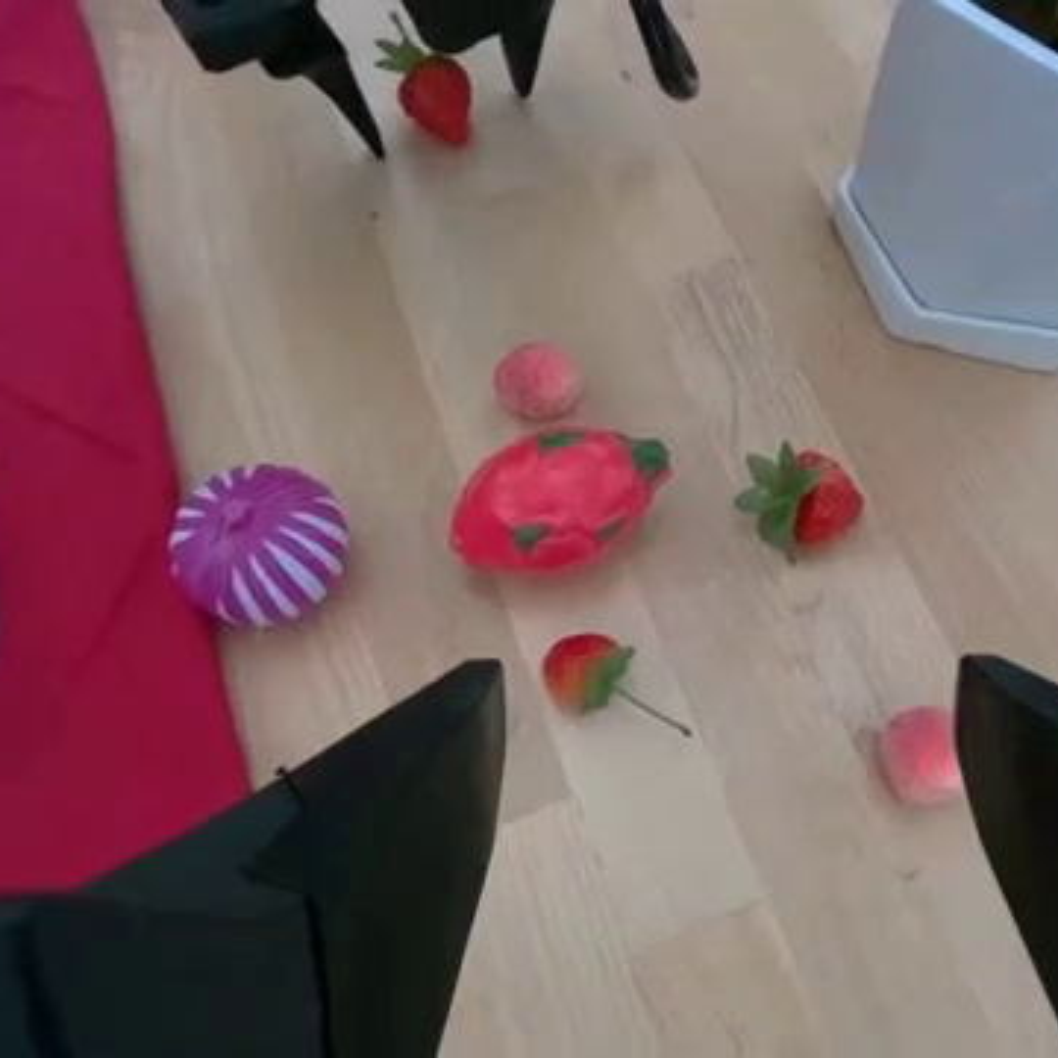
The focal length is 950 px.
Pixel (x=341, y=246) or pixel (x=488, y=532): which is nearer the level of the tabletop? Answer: pixel (x=341, y=246)
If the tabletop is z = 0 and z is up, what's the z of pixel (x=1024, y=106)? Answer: 12.1 centimeters
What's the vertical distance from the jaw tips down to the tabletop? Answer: 21.0 centimeters
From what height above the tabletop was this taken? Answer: 31.7 centimeters
